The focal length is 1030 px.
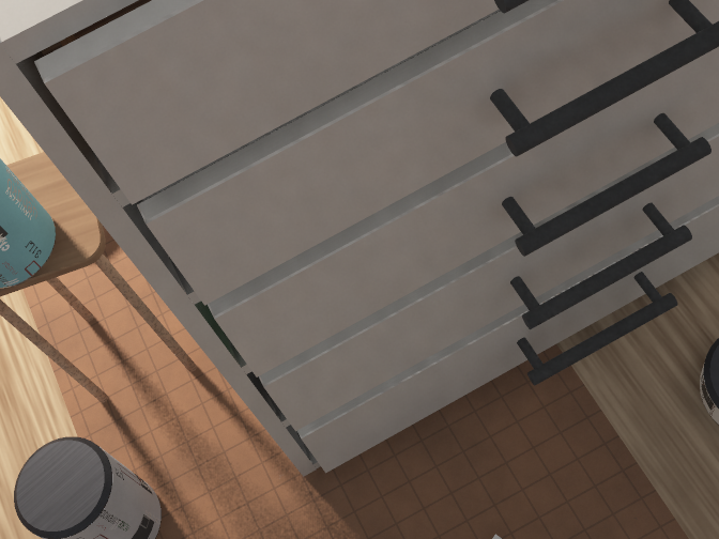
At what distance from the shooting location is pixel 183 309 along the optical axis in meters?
0.547

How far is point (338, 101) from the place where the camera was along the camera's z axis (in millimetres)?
468

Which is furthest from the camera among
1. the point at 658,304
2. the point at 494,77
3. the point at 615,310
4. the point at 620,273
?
the point at 615,310

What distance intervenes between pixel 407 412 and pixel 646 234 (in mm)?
219

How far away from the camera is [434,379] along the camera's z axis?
0.754 metres

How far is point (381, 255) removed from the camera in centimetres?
57.6

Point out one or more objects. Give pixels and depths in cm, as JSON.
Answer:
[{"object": "can", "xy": [83, 494], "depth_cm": 72.2}]

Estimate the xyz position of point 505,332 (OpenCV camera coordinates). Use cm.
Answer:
(10.6, 4.5, 74.7)

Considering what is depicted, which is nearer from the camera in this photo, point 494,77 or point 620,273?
point 494,77

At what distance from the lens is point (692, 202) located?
0.723 metres

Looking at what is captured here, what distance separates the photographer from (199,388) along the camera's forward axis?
2.842ft

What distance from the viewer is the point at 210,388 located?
0.865 m

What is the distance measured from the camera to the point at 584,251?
702 millimetres

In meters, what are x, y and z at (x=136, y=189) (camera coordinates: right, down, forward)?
(-0.095, -0.034, 0.436)

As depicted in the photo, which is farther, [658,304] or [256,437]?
[256,437]

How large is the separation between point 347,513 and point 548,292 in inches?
9.12

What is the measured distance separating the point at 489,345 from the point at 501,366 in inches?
1.93

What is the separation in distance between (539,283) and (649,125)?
14.7cm
